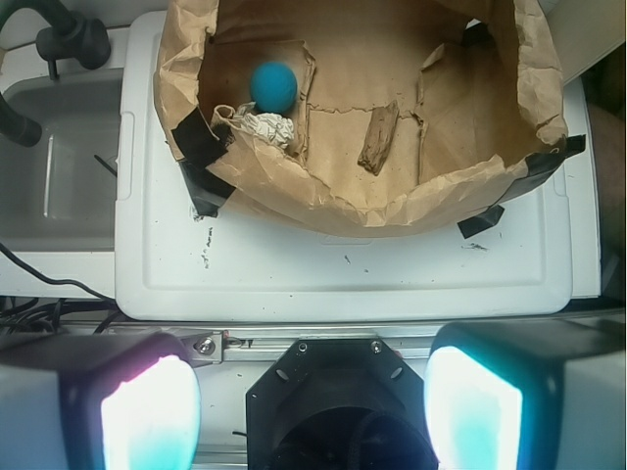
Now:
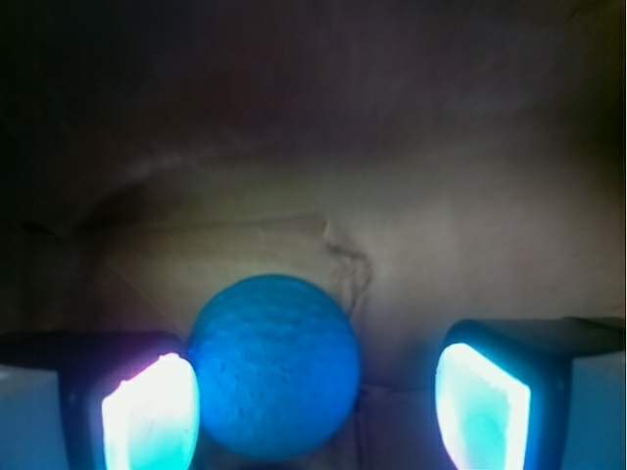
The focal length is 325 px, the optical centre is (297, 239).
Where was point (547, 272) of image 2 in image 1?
[359, 71]
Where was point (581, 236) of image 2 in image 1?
[373, 61]
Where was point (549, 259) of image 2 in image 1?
[360, 67]
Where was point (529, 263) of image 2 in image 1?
[353, 67]
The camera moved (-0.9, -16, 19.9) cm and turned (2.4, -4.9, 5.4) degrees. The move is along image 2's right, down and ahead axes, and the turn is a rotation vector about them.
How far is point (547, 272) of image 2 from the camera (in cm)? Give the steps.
Same point in image 1: (359, 71)
Lens distortion: too large to triangulate
Estimated depth ≈ 9.5 cm
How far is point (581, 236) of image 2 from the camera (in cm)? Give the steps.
Same point in image 1: (373, 61)
Lens distortion: too large to triangulate
Estimated depth ≈ 9.4 cm
